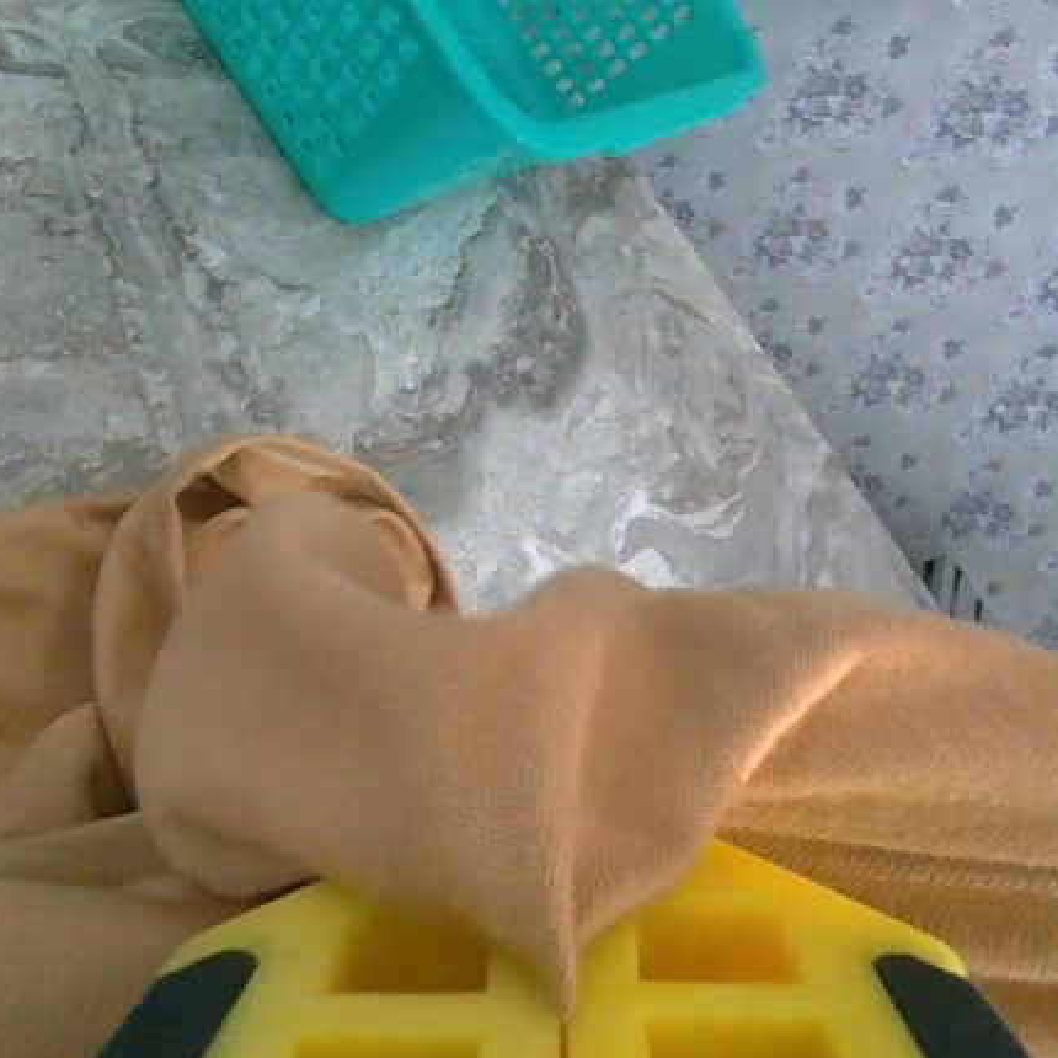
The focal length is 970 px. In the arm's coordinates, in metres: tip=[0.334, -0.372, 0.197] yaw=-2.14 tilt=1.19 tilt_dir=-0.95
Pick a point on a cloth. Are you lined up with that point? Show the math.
Cloth: at (57, 731)
Where the gripper would land, going straight down: (561, 856)
Gap right in the picture ≈ -0.012 m
Gap up in the picture ≈ 0.050 m
Picture right, in the arm's axes = (cos(yaw), sin(yaw)) = (cos(-2.14), sin(-2.14)) = (-0.539, -0.842)
Picture up, in the arm's axes = (-sin(yaw), cos(yaw)) = (0.842, -0.539)
Move = gap right * picture right + gap up * picture up = -0.012 * (-0.539, -0.842) + 0.050 * (0.842, -0.539) = (0.049, -0.017) m
Target = tip + move = (0.334, -0.372) + (0.049, -0.017) = (0.383, -0.389) m
Length of the move = sqrt(0.049^2 + (-0.017)^2) = 0.052 m
Lined up (within 0.02 m)? 0.052 >= 0.02, so no
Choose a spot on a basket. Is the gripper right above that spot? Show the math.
Basket: at (424, 47)
Where the gripper would land, going straight down: (561, 856)
Gap right in the picture ≈ 0.015 m (measured in the arm's xy plane; from this camera angle, the point appears left of the landing spot)
Gap up in the picture ≈ 0.249 m
Picture right, in the arm's axes = (cos(yaw), sin(yaw)) = (cos(-2.14), sin(-2.14)) = (-0.539, -0.842)
Picture up, in the arm's axes = (-sin(yaw), cos(yaw)) = (0.842, -0.539)
Move = gap right * picture right + gap up * picture up = 0.015 * (-0.539, -0.842) + 0.249 * (0.842, -0.539) = (0.202, -0.147) m
Target = tip + move = (0.334, -0.372) + (0.202, -0.147) = (0.536, -0.519) m
Length of the move = sqrt(0.202^2 + (-0.147)^2) = 0.250 m
Lined up (within 0.02 m)? 0.250 >= 0.02, so no
